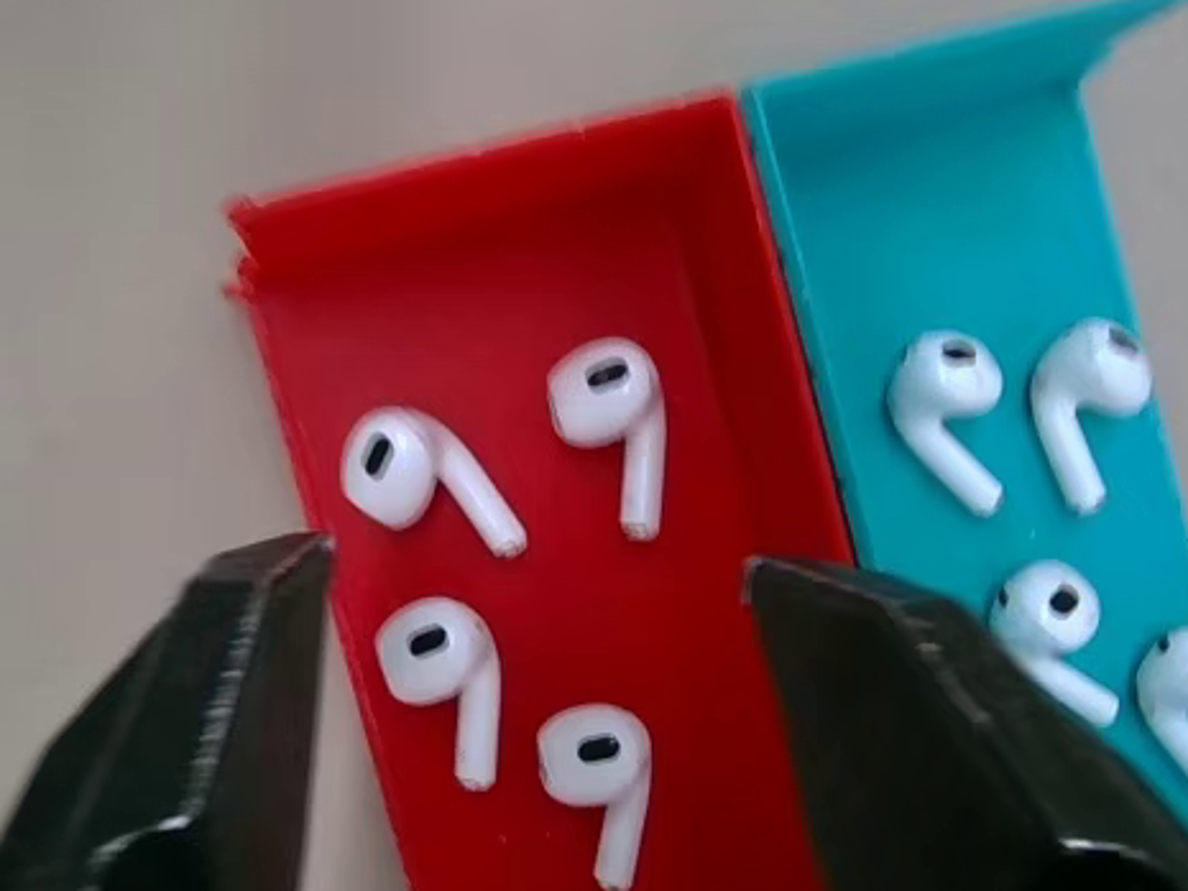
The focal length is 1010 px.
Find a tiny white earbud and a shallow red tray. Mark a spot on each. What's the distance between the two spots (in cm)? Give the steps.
Tiny white earbud: at (949, 379), depth ≈ 15.5 cm
Shallow red tray: at (430, 287), depth ≈ 15.6 cm
Gap across the image ≈ 8.1 cm
Depth gap = 15.6 - 15.5 = 0.1 cm
Total distance = √(gap across the image² + depth gap²) = √(8.1² + 0.1²) = 8.1 cm
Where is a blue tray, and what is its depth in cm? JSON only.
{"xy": [931, 172], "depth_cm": 16.3}
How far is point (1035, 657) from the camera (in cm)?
16.3
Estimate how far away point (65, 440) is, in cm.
14.8
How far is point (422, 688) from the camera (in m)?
0.151
